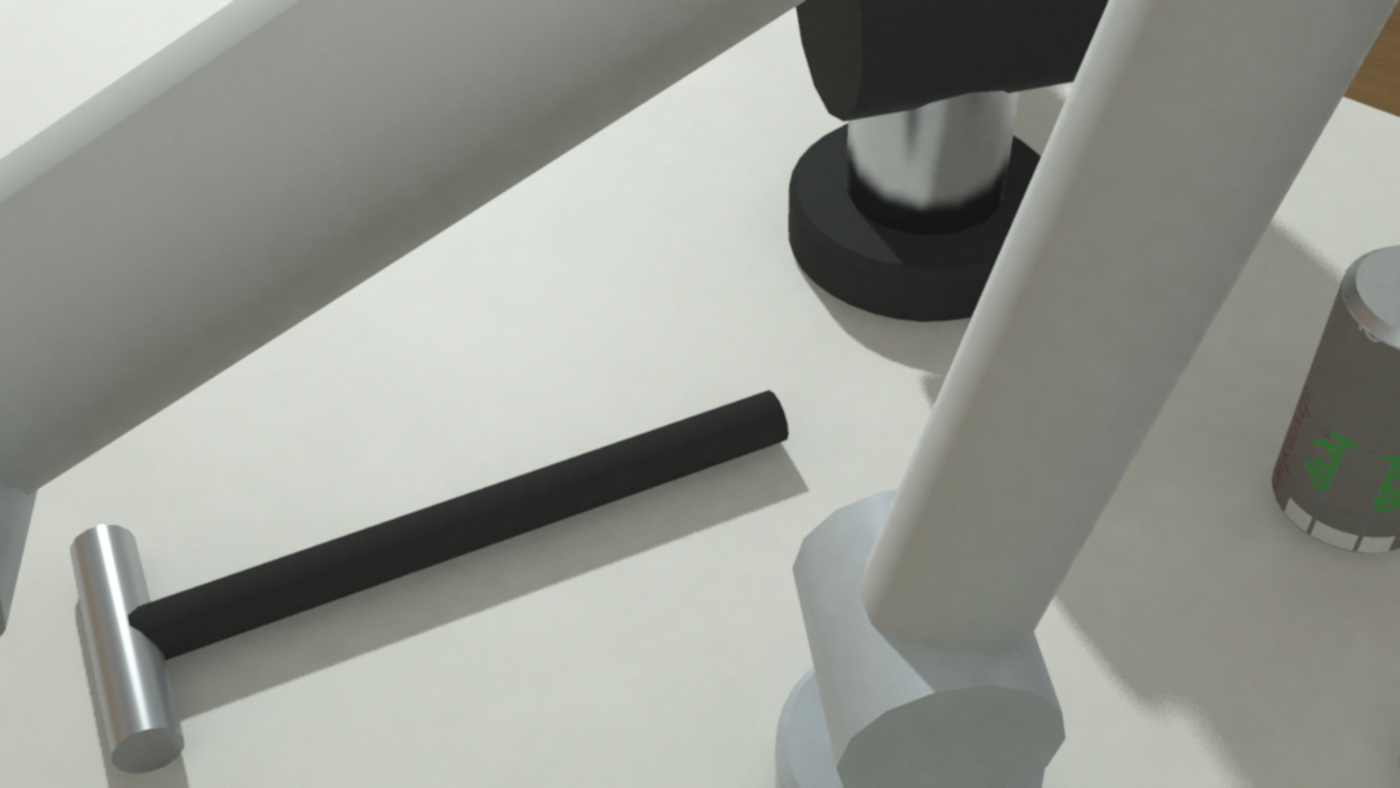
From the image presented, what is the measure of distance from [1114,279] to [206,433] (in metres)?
0.484

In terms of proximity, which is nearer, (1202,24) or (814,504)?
(1202,24)

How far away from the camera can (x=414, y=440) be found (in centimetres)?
71.1

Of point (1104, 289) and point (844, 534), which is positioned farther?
point (844, 534)

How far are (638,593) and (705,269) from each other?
21.0 cm

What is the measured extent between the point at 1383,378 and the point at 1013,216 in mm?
222

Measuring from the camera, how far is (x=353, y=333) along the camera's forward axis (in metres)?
0.763

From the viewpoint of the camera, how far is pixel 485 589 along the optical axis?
0.648 m

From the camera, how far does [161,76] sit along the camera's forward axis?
0.896 feet

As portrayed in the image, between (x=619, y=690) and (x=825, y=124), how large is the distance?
0.396 metres

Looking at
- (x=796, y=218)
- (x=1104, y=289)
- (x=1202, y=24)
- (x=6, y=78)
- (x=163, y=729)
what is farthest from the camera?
(x=6, y=78)

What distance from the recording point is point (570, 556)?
0.660 m

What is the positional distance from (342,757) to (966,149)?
388 millimetres

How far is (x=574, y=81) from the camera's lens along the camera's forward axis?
0.268m

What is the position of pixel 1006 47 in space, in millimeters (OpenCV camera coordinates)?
(134, -151, 665)

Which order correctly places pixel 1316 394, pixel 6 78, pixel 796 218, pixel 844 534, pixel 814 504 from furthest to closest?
pixel 6 78 → pixel 796 218 → pixel 814 504 → pixel 1316 394 → pixel 844 534

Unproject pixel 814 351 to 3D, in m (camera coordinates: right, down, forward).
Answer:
(0.056, -0.021, 0.746)

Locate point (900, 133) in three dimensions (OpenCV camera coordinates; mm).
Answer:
(94, -122, 714)

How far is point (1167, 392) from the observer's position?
1.323ft

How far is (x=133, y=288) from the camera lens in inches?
10.76

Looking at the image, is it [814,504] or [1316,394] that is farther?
[814,504]

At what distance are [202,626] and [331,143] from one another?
0.399 metres

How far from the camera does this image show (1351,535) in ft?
2.096
